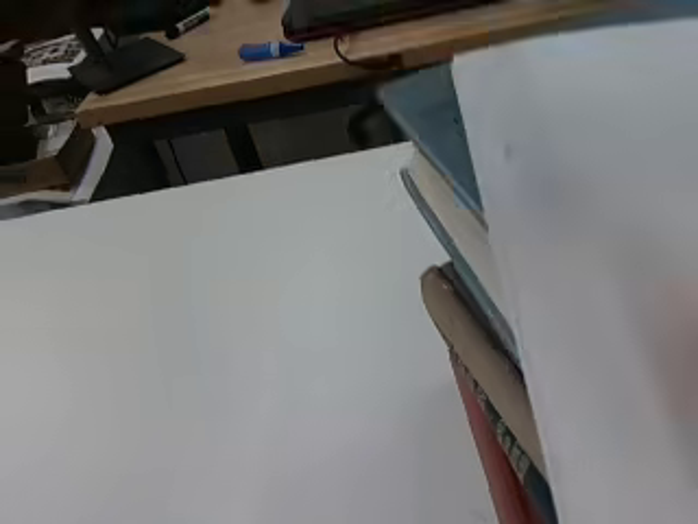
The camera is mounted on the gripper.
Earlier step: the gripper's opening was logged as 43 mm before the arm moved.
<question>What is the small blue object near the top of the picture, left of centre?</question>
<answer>A blue marker</answer>
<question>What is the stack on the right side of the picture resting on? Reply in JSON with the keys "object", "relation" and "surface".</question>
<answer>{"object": "stack of books", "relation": "on", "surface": "white tabletop"}</answer>
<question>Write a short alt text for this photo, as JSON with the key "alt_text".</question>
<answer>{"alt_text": "A blurry close view of a stack of books on a white surface, with a wooden desk in the background"}</answer>
<question>What's the distance from my viewpoint to the book spines at pixel (x=487, y=361)?</question>
<answer>Approx. 21.9cm.</answer>
<question>Distance of the spot at (x=70, y=118) relative to the book spines at pixel (x=487, y=361)?</question>
<answer>Approx. 144.4cm.</answer>
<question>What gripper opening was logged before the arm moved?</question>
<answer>The gripper's opening was logged as 43 mm.</answer>
